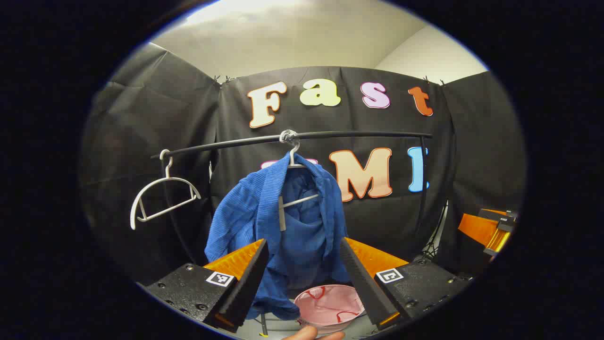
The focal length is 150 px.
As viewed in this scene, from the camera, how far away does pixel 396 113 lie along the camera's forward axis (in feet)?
2.31

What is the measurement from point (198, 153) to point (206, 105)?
36.3 centimetres

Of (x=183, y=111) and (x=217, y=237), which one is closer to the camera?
(x=217, y=237)

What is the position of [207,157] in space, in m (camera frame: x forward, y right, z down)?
(0.783, -0.572, -0.101)

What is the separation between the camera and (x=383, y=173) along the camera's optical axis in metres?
0.70

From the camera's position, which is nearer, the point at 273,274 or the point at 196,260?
the point at 273,274

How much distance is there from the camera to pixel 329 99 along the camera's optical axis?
0.74 m

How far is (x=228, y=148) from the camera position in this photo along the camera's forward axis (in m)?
0.83

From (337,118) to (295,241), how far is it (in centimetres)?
68.6

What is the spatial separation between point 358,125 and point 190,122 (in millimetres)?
893

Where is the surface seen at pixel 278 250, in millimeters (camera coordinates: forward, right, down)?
(262, -48, 178)

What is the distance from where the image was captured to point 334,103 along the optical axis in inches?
29.02

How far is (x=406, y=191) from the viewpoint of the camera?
0.68m

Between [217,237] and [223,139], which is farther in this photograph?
[223,139]

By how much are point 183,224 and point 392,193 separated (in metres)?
1.10

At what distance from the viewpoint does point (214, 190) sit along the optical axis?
2.597ft

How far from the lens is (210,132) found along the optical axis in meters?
0.78

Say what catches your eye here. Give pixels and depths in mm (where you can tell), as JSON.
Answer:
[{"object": "blue shirt", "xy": [293, 221], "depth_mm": 329}, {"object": "white hanger", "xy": [292, 152]}, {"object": "black rail", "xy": [302, 137], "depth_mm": 337}, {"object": "pink laundry hamper", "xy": [331, 307]}]
